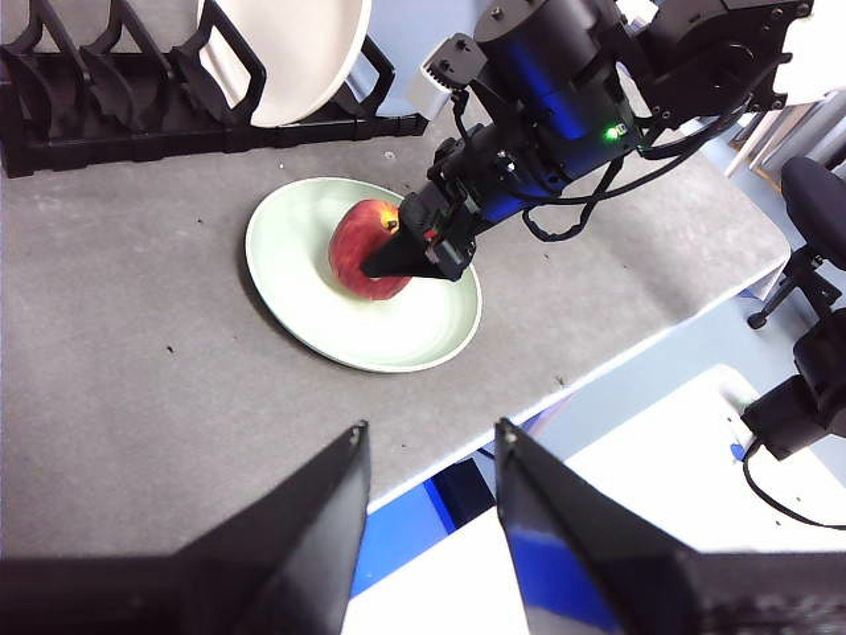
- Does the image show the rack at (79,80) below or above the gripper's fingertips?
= above
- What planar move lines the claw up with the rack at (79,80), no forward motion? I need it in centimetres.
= left: 24.4 / up: 8.0
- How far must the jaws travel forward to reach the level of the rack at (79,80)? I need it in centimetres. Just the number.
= 33.3
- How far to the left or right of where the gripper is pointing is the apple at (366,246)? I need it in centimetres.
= left: 4.8
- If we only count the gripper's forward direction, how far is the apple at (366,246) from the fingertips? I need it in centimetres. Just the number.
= 31.2
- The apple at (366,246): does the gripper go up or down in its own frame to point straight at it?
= down
